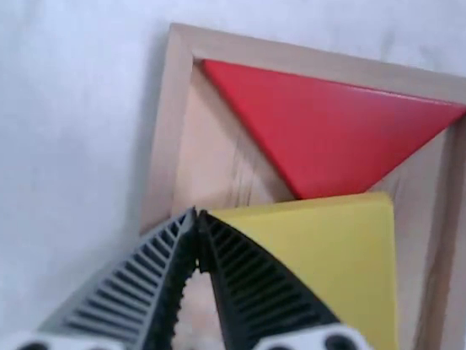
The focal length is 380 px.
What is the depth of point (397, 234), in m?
0.143
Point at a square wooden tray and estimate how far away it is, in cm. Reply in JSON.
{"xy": [208, 164], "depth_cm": 13.5}
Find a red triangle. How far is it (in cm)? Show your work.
Position in the image: (332, 137)
Edge pixels: (316, 196), (336, 82)
Span in the image = √((336 - 316)² + (196 - 82)²) = 116 px
Physical span ≈ 4.1 cm
Distance from the camera = focal length · physical span / span in the image = 380 · 4.1 / 116 = 13.4 cm
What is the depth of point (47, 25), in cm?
12.9
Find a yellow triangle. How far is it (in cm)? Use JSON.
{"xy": [335, 243], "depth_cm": 12.4}
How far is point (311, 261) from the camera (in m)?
0.124
